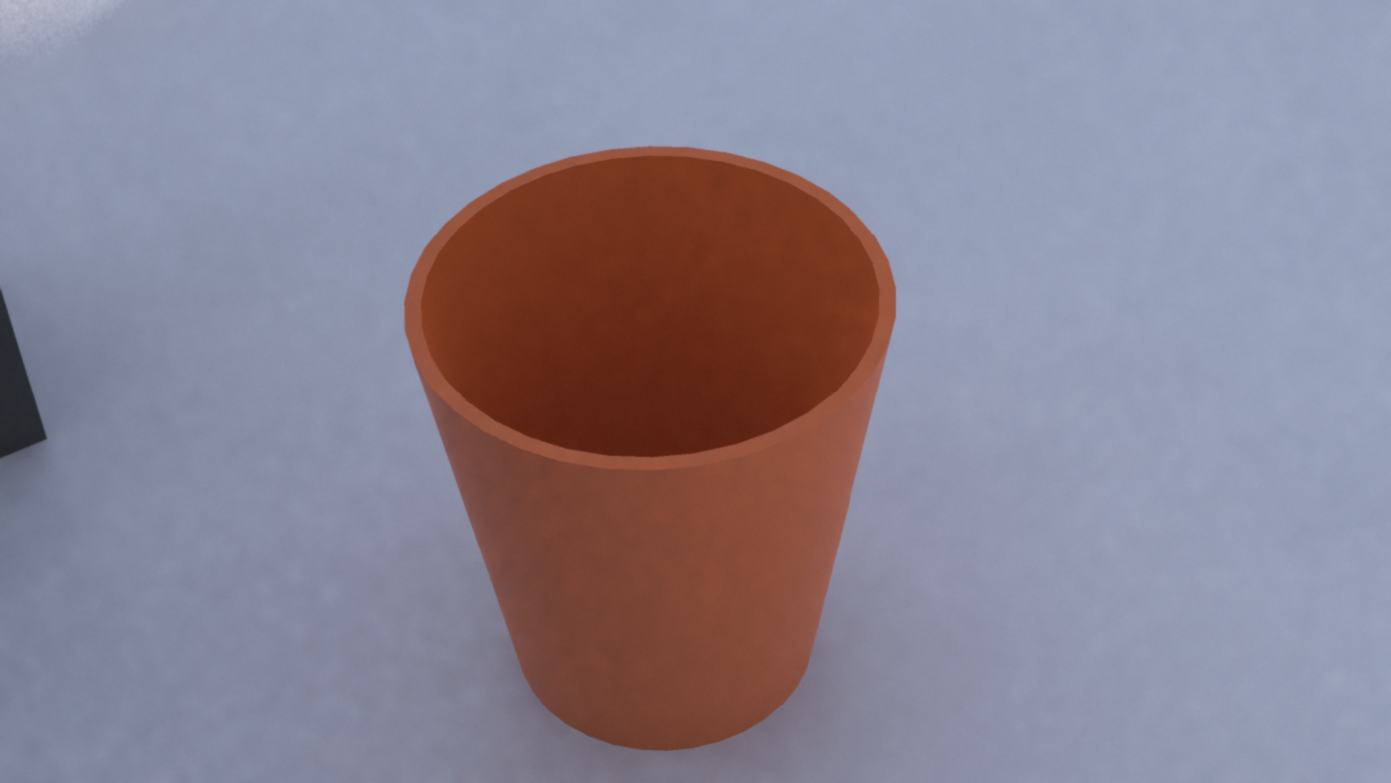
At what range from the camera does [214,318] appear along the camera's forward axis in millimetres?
537

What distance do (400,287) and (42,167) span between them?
0.111 m

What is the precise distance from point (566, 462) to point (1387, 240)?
0.883 feet

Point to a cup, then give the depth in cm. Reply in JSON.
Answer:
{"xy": [655, 363], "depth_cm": 45.7}

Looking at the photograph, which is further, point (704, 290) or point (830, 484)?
point (704, 290)

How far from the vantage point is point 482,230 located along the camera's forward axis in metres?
0.420

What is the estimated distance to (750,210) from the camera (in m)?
0.431

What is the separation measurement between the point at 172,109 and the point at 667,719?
25.8 centimetres

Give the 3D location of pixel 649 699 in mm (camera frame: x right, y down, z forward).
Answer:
(-9, 59, 425)

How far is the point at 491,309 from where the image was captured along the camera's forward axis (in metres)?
0.429

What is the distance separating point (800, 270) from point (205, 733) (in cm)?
15.1

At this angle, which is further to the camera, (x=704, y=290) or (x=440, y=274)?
(x=704, y=290)

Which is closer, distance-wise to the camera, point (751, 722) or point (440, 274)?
point (440, 274)

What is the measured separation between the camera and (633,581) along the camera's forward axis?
0.394 m

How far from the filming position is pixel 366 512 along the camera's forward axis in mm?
489

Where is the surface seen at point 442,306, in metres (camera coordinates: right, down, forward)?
(-0.047, -0.016, 0.412)

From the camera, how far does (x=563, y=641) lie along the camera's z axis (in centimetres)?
41.7

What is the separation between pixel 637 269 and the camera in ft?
1.455
